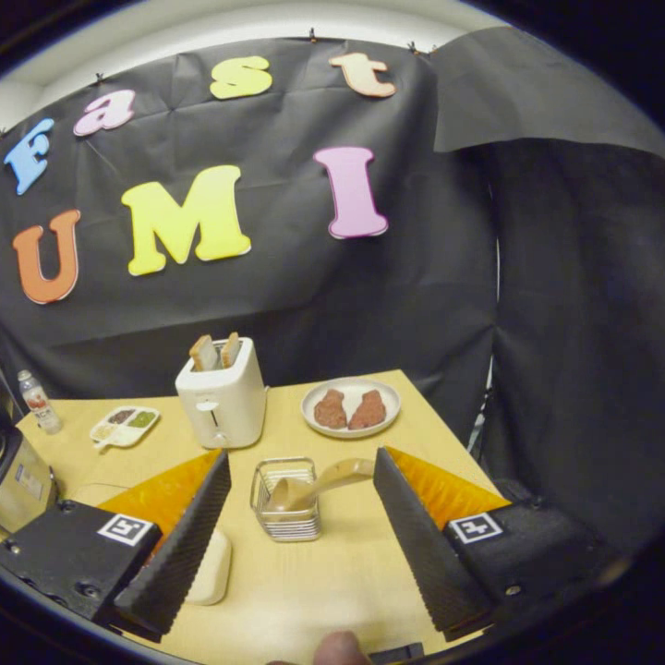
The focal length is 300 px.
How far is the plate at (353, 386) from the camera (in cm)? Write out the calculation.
True size ≈ 19.6 cm
Edges: (301, 407), (400, 407)
Apparent size = 400 - 301 = 99 px
Depth = focal length × true size / apparent size = 300 × 19.6 / 99 = 59.4 cm
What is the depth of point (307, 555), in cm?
26.0
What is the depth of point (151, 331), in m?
0.78
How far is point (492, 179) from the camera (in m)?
0.65
